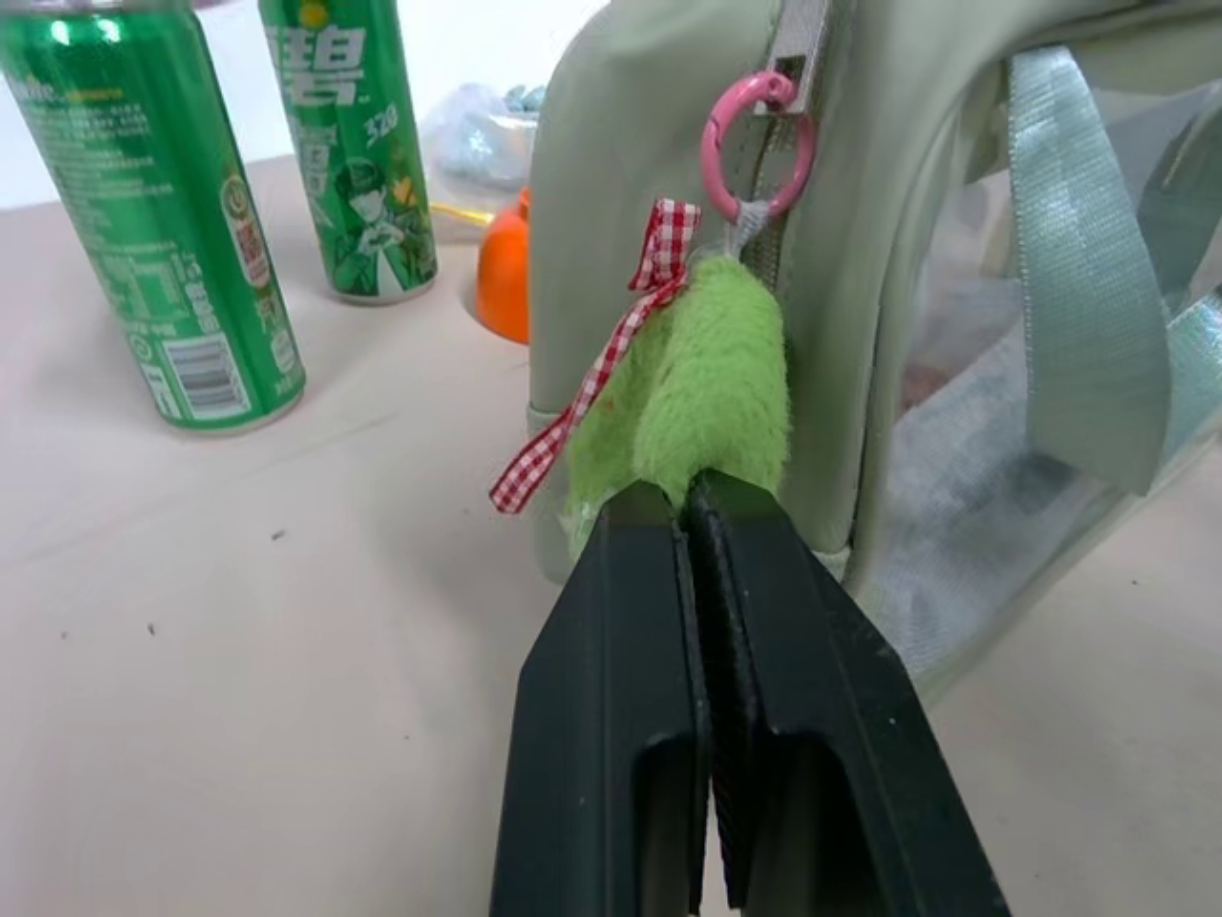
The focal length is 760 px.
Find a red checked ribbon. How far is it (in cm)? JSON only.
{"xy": [659, 277], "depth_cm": 11.5}
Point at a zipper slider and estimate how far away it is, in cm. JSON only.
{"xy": [799, 46], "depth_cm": 11.0}
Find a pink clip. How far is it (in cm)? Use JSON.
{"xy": [770, 86], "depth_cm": 11.0}
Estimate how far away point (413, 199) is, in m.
0.36
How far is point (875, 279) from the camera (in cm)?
10.8
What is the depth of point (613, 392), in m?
0.12
